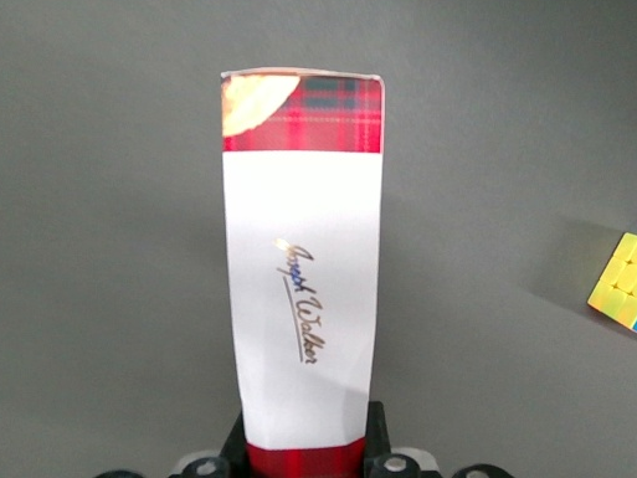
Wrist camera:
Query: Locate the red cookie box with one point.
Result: (304, 278)
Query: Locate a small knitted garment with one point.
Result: small knitted garment not found
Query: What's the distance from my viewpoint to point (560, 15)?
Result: 29.3 cm
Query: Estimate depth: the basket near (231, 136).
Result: basket not found
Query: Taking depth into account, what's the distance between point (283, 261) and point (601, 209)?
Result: 28.4 cm
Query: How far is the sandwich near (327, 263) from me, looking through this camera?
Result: not found
